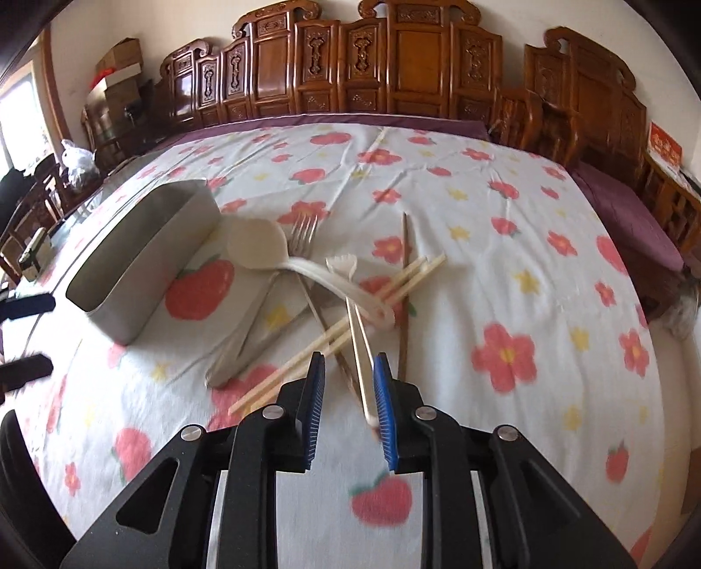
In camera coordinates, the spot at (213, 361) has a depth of 7.2 in.
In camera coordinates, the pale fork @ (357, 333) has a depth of 7.1 in.
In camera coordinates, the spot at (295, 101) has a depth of 40.7 in.
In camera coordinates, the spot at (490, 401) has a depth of 5.9 in.
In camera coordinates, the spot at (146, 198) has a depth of 10.9 in.
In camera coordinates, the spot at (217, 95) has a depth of 42.6 in.
